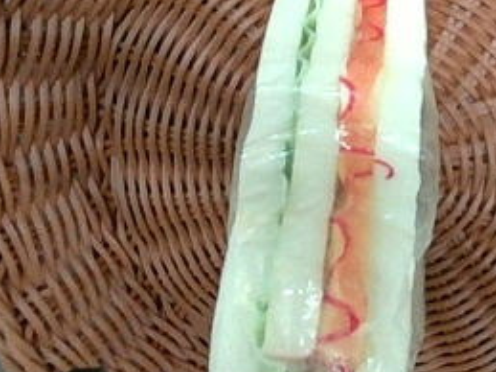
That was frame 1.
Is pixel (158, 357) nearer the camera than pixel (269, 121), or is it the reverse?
Out of pixel (158, 357) and pixel (269, 121), closest to the camera is pixel (269, 121).

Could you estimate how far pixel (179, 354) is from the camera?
Seen from the camera, pixel (179, 354) lies at a depth of 12 in.

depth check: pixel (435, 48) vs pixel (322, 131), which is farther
Of the pair pixel (435, 48) and pixel (322, 131), the one farther out is pixel (435, 48).

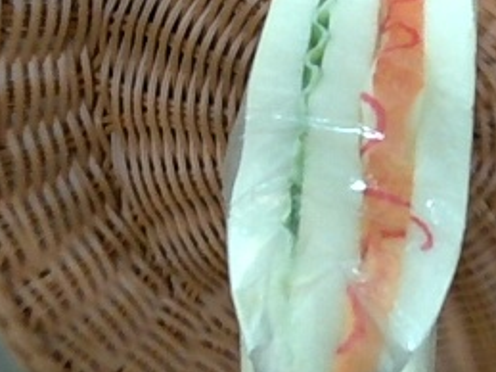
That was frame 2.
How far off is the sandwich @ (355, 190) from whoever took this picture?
Looking through the camera, the sandwich @ (355, 190) is about 6 in away.

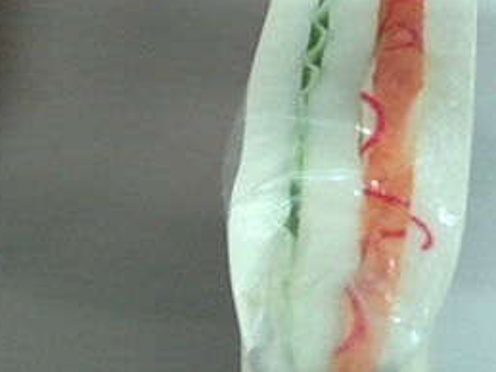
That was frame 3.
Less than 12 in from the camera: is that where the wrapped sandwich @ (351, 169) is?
yes

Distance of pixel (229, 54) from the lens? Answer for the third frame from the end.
Measured from the camera, pixel (229, 54) is 11 in away.

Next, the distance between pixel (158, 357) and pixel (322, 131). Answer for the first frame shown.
The distance from pixel (158, 357) to pixel (322, 131) is 5 in.

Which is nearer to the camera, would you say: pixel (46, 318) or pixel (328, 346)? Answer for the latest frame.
Of the two, pixel (46, 318) and pixel (328, 346), the one nearest the camera is pixel (328, 346).

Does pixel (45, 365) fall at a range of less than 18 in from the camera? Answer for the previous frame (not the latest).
yes

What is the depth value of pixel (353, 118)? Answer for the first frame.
Measured from the camera, pixel (353, 118) is 8 in away.

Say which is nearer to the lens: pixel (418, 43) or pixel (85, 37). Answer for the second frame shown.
Between pixel (418, 43) and pixel (85, 37), the one closer to the camera is pixel (418, 43).

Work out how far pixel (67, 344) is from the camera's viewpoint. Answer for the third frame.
Pixel (67, 344) has a depth from the camera of 13 in.

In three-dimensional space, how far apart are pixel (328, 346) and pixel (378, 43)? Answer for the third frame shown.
Measured in 3D, the distance from pixel (328, 346) to pixel (378, 43) is 3 in.

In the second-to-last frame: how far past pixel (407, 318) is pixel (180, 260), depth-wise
The camera's distance to pixel (180, 260) is greater than its distance to pixel (407, 318) by 6 in.

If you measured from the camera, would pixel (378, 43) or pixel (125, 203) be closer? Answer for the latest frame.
Checking pixel (378, 43) against pixel (125, 203), the one with less depth is pixel (378, 43).

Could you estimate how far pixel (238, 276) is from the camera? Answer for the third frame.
Along the camera's viewing axis, pixel (238, 276) is 6 in out.

